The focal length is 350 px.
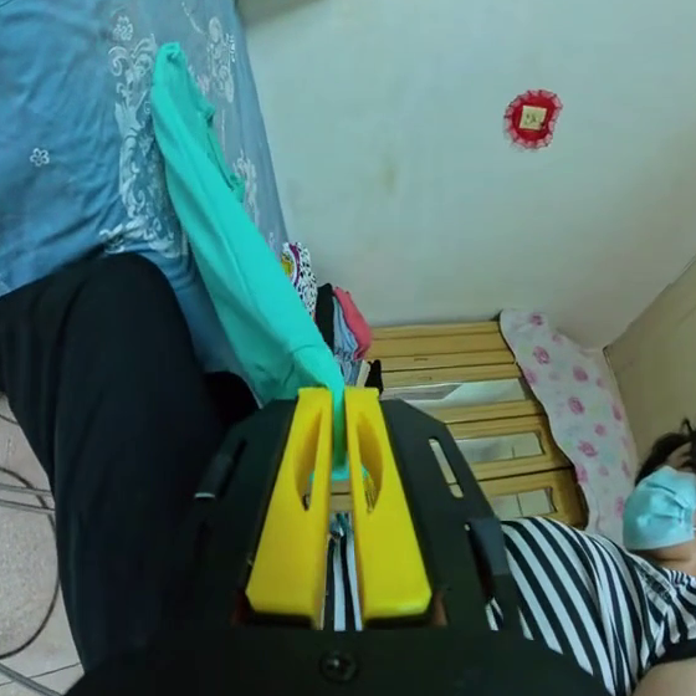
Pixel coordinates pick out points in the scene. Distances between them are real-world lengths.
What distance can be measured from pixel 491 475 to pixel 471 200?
176.4cm

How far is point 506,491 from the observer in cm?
211.4

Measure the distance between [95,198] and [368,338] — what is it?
6.017ft

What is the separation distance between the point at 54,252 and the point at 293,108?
1.289m

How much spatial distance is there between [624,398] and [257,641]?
4.142 meters

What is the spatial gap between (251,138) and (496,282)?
6.379ft

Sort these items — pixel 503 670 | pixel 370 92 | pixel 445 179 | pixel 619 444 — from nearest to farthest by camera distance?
pixel 503 670 → pixel 370 92 → pixel 445 179 → pixel 619 444

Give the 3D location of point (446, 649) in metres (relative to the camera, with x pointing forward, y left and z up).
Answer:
(0.042, -0.017, -0.049)

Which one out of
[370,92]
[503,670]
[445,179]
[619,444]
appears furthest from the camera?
[619,444]

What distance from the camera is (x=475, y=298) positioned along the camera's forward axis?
261.4 centimetres

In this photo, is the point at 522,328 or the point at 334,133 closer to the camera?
the point at 334,133

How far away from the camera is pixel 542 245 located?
2.115 metres

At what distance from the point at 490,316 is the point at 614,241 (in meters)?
1.170

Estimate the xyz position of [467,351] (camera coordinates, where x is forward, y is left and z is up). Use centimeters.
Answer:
(265.6, -94.0, -0.8)

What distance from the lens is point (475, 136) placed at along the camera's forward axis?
1.493 metres

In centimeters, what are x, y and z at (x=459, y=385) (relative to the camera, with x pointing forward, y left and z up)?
(251.6, -83.1, -26.7)

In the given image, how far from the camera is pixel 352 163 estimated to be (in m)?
1.623

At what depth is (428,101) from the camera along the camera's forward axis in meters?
1.349

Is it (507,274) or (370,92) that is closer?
(370,92)

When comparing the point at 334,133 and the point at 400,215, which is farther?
the point at 400,215

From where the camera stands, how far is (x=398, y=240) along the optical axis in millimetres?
2093

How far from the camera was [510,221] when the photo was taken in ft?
6.402

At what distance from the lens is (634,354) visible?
9.385 feet
